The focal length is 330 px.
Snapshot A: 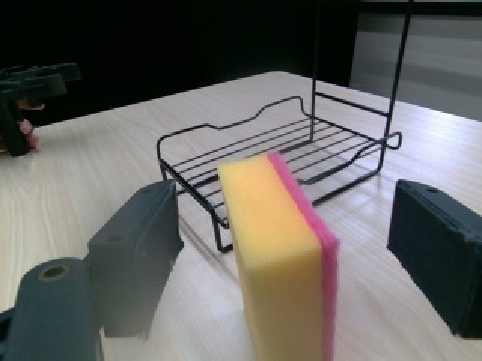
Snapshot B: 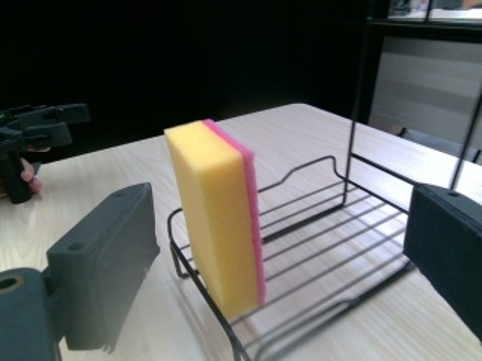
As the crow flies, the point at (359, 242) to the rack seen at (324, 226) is 3.9 cm.
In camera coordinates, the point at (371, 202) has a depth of 36.2 cm.
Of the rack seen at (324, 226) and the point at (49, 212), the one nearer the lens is the rack seen at (324, 226).
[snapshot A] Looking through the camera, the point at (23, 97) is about 38.8 cm away.
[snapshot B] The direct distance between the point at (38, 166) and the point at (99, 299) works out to 53.3 cm.
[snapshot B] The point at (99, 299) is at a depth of 6.7 cm.
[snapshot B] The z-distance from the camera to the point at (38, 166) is 51.5 cm.
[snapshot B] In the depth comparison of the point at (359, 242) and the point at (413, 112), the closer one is the point at (359, 242).
